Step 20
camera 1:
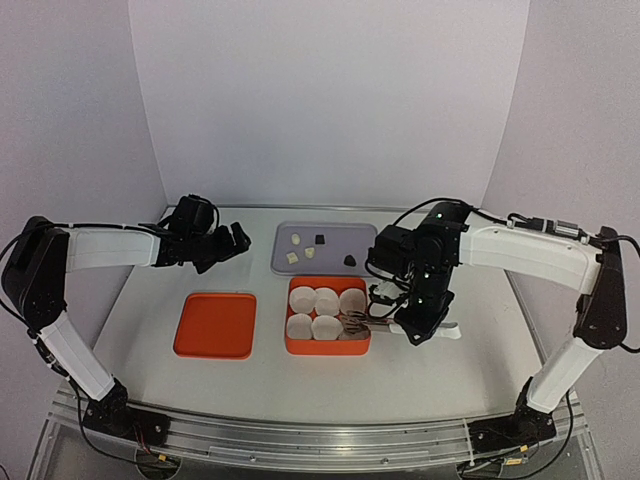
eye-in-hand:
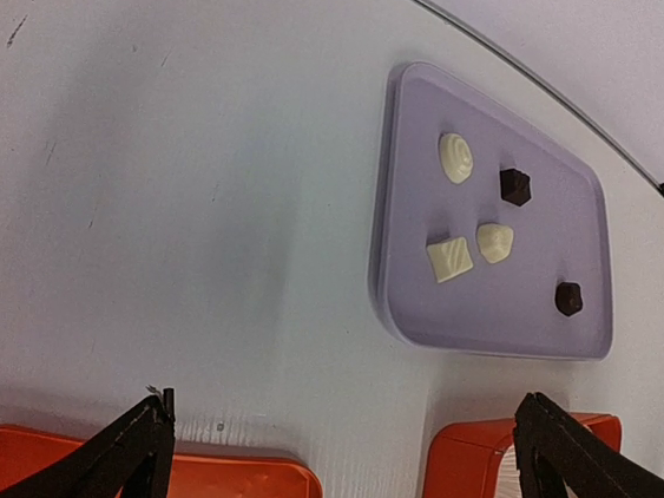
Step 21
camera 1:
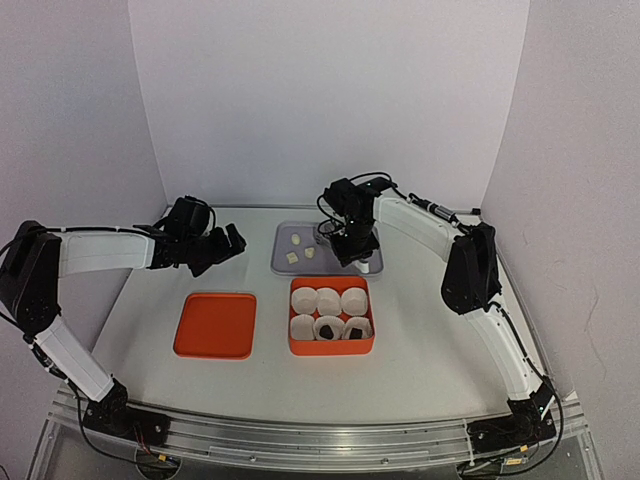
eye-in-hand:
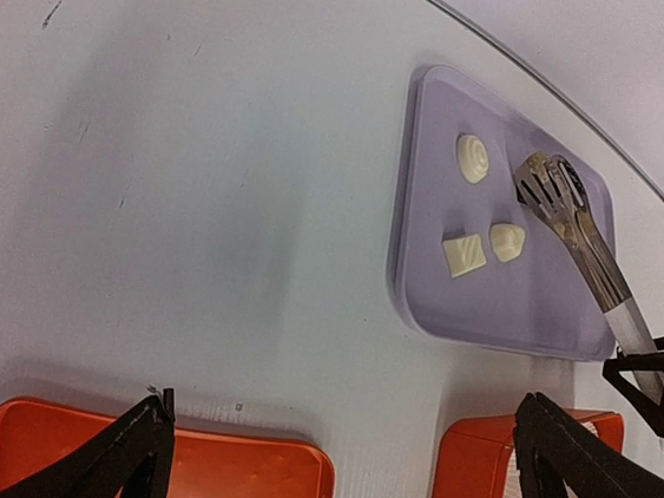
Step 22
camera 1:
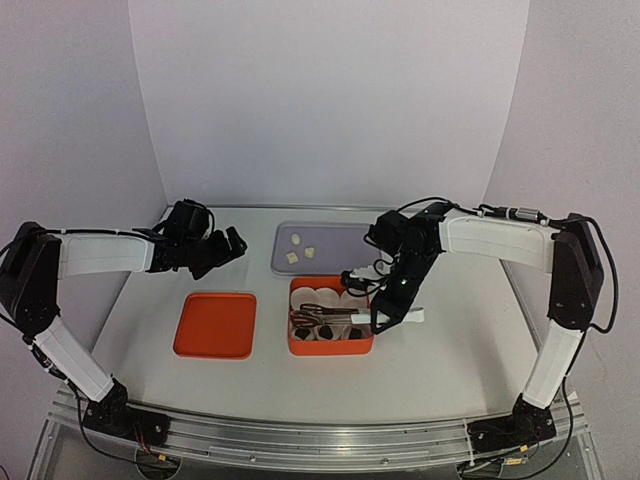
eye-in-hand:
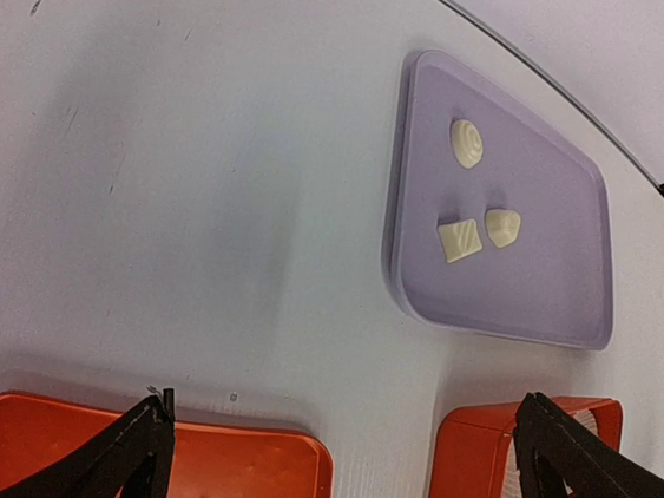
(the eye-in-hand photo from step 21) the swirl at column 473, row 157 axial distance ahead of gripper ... 23.6 cm
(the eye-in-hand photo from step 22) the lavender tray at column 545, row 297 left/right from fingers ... right by 18.0 cm
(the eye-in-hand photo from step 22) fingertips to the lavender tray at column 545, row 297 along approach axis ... 20.4 cm
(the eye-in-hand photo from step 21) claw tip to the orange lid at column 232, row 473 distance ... 13.1 cm
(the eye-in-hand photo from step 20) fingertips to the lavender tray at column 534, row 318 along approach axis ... 18.4 cm
